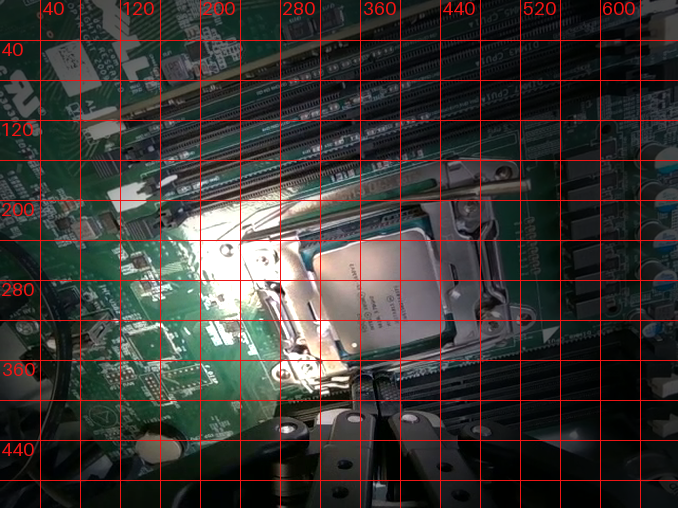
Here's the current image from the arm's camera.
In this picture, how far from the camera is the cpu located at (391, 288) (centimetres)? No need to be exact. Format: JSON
{"answer_cm": 14}
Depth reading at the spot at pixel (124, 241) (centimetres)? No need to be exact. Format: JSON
{"answer_cm": 15}
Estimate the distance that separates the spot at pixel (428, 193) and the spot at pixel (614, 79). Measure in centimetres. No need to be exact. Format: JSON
{"answer_cm": 6}
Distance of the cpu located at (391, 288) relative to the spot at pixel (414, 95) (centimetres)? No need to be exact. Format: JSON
{"answer_cm": 6}
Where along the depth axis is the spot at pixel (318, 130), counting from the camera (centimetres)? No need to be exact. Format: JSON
{"answer_cm": 13}
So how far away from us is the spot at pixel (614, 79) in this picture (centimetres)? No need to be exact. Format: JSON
{"answer_cm": 11}
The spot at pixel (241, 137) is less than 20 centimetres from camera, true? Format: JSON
{"answer": true}
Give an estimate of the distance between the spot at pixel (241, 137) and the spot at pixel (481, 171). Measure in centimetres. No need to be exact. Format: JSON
{"answer_cm": 8}
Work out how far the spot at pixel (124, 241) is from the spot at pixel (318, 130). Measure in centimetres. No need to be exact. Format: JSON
{"answer_cm": 8}
